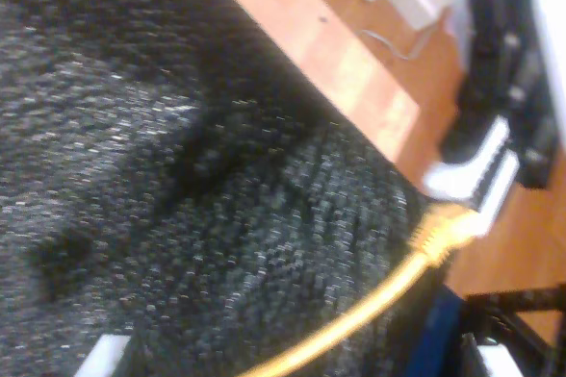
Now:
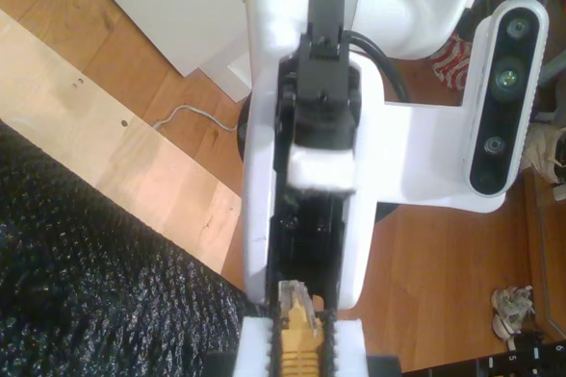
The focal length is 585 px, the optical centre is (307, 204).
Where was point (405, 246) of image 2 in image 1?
out of view
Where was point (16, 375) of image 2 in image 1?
[224, 205]
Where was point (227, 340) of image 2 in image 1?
[393, 221]
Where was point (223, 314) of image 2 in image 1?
[391, 198]
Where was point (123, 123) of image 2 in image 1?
[323, 19]
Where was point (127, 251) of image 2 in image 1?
[318, 125]
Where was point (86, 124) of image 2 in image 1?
[290, 16]
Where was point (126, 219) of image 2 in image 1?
[320, 97]
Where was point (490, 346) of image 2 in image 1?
out of view
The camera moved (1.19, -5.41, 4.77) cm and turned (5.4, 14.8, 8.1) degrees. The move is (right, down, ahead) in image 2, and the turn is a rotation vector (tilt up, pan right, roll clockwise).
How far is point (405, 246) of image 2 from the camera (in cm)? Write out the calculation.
Same point in image 1: out of view, so can't triangulate
Depth ≈ 244.2 cm
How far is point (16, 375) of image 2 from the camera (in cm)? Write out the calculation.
Same point in image 1: (224, 205)
Lens distortion: small
With the camera's turn undone = (224, 205) rotated by (-5.4, -14.8, -8.1) degrees = (65, 287)
Parallax in y = 287 - 375 = -88 px
Pixels from centre = 287 - 204 = 83 px
Depth = (focal length * move down - pixels from centre * move ahead) / parallax = (585 * (-5.41) - 83 * 4.77) / (-88) = (-3164.85 - 395.91) / (-88) = -3560.76 / (-88) = 40.5 cm
